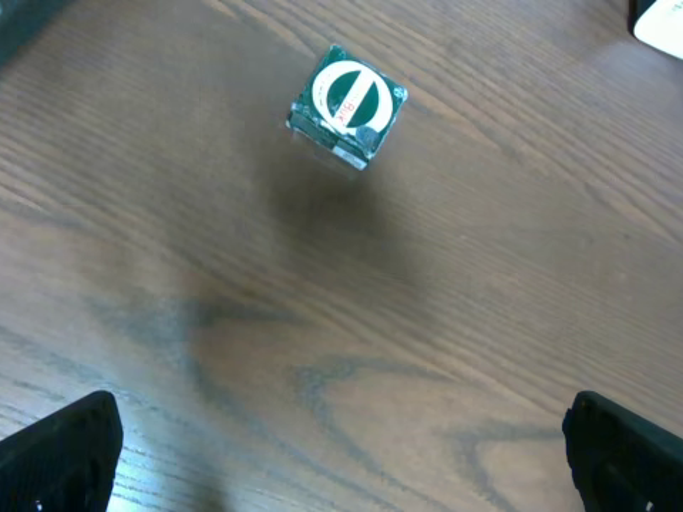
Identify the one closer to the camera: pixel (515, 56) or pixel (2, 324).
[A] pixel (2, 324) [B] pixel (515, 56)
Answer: [A] pixel (2, 324)
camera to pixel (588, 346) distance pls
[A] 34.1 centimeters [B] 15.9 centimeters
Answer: [A] 34.1 centimeters
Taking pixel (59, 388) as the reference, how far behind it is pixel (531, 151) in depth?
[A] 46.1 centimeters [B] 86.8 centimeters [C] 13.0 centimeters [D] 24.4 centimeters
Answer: [C] 13.0 centimeters
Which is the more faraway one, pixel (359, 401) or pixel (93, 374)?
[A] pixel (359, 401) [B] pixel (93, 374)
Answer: [A] pixel (359, 401)
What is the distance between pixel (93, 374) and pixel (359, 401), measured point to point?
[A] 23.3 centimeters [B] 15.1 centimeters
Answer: [B] 15.1 centimeters
